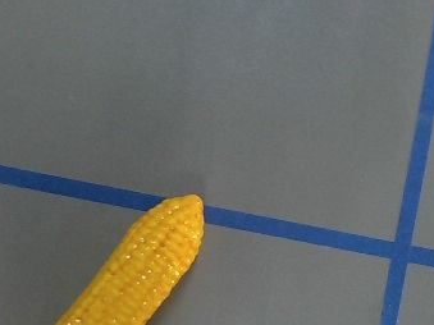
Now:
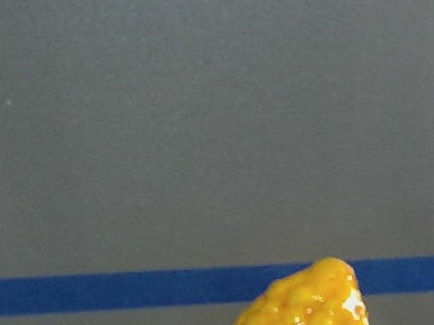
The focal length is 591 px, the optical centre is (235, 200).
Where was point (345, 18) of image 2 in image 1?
[232, 94]
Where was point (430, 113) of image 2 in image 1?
[263, 146]
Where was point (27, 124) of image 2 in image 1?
[77, 108]
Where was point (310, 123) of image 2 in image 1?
[205, 137]
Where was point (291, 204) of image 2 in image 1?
[188, 172]
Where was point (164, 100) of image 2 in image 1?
[141, 112]
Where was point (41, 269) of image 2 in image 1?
[66, 174]
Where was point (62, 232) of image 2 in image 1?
[80, 160]
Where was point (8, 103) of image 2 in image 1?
[71, 97]
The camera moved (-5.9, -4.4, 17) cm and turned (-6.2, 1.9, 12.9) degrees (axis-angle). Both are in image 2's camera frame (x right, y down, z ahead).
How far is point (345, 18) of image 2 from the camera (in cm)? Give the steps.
In image 1: (232, 94)
Lens distortion: small
With the camera's turn undone = (232, 94) rotated by (6.2, -1.9, -12.9) degrees = (181, 32)
Parallax in x = 181 - 345 = -164 px
Pixels from centre = 181 - 235 = -54 px
Depth = (focal length * move right - pixels from centre * move ahead) / parallax = (591 * (-5.9) - (-54) * 17) / (-164) = (-3486.9 - (-918)) / (-164) = -2568.9 / (-164) = 15.7 cm
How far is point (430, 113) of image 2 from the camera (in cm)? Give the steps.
In image 1: (263, 146)
Lens distortion: small
With the camera's turn undone = (263, 146) rotated by (6.2, -1.9, -12.9) degrees = (224, 78)
Parallax in x = 224 - 430 = -206 px
Pixels from centre = 224 - 235 = -11 px
Depth = (focal length * move right - pixels from centre * move ahead) / parallax = (591 * (-5.9) - (-11) * 17) / (-206) = (-3486.9 - (-187)) / (-206) = -3299.9 / (-206) = 16.0 cm
